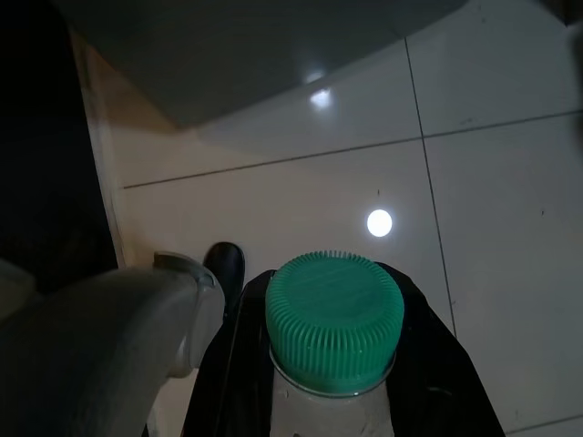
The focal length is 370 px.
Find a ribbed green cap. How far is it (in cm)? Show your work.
Position in the image: (332, 304)
Opposite edges: (334, 251), (334, 392)
Apparent size = 392 - 251 = 141 px
Actual size ≈ 2.9 cm
Depth = focal length * actual size / apparent size = 370 * 2.9 / 141 = 7.6 cm
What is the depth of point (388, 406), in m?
0.075
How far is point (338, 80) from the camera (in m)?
0.650
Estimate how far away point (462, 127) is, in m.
0.666
